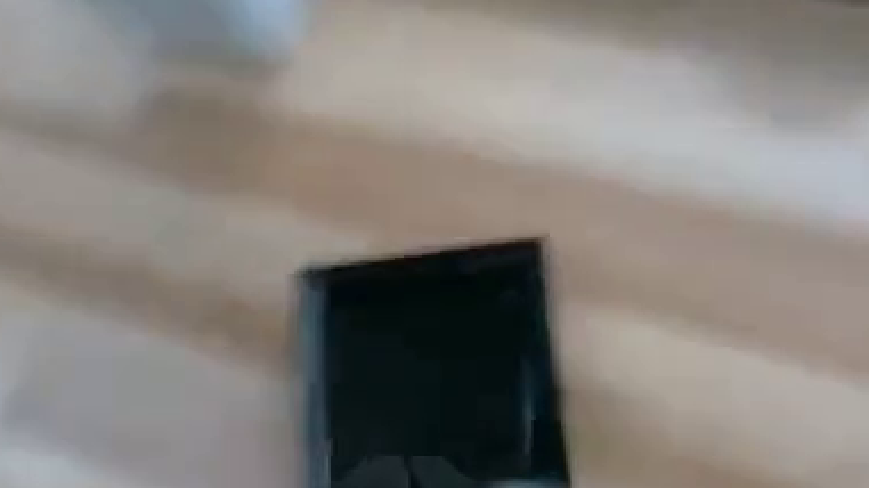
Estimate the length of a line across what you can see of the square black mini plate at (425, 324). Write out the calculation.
Actual size ≈ 6.3 cm
Edges: (307, 395), (554, 366)
Size in pixels = √((554 - 307)² + (395 - 366)²) = 249 px
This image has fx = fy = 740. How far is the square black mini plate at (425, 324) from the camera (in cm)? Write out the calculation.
Distance = focal length × actual size / size in pixels = 740 × 6.3 / 249 = 18.7 cm
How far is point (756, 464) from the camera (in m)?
0.173
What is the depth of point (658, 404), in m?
0.180
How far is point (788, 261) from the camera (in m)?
0.179
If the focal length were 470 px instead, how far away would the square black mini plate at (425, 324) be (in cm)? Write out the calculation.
Distance = focal length × actual size / size in pixels = 470 × 6.3 / 249 = 11.9 cm
